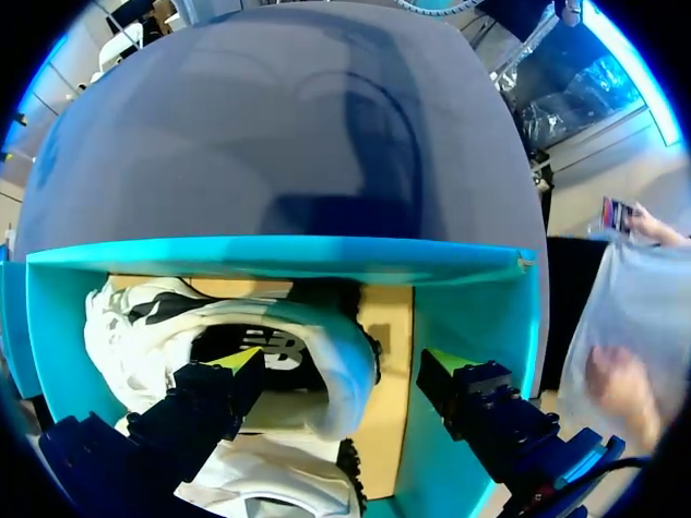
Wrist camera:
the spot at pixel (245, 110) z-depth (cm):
22.0
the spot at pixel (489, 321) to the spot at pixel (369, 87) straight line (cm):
29.8
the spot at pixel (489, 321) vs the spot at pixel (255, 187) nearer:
spot at pixel (489, 321)
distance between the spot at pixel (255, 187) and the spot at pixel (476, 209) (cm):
24.3
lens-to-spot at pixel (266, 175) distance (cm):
21.2
